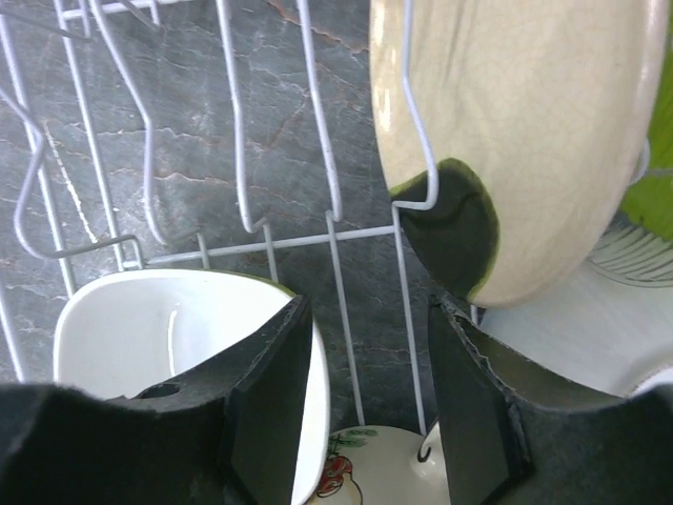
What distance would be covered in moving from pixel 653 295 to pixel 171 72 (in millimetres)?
228

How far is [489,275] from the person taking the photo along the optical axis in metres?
0.145

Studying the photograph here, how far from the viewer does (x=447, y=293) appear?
232 millimetres

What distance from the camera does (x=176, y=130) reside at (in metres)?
0.233

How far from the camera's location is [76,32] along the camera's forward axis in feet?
0.752

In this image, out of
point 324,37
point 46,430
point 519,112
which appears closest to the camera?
point 46,430

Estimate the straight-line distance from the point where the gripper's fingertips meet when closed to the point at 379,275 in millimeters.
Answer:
86

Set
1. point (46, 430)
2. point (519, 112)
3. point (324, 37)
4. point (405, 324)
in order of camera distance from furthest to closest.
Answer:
point (405, 324) > point (324, 37) > point (519, 112) > point (46, 430)

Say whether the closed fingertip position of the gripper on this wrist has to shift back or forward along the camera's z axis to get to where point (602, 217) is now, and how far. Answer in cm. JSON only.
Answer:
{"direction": "back", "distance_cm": 5.7}

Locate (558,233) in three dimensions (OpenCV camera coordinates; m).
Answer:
(0.057, -0.005, 0.113)

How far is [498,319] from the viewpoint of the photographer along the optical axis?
0.178 meters

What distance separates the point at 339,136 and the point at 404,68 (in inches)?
1.82

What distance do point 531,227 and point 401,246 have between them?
106 millimetres

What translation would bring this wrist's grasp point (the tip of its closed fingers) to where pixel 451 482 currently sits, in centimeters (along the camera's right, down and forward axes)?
(1.5, 3.5, -4.9)

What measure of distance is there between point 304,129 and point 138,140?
3.31 inches

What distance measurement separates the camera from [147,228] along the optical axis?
0.800 feet

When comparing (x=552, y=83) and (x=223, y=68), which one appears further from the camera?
(x=223, y=68)

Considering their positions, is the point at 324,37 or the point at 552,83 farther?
the point at 324,37

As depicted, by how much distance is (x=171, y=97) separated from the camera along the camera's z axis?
230 mm

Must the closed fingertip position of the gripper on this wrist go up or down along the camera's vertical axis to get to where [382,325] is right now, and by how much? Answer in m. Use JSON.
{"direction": "down", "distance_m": 0.021}

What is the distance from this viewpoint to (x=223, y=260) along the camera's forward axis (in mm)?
242

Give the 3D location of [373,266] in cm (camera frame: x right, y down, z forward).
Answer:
(2.0, 0.7, 23.4)

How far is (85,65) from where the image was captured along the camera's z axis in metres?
0.232

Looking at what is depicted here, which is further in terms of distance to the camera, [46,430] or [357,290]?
[357,290]

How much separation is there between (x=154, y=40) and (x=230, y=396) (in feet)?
0.690

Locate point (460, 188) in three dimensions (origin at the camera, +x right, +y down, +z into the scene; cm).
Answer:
(4.6, -2.4, 16.7)

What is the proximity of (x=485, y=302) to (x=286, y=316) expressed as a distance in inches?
2.58
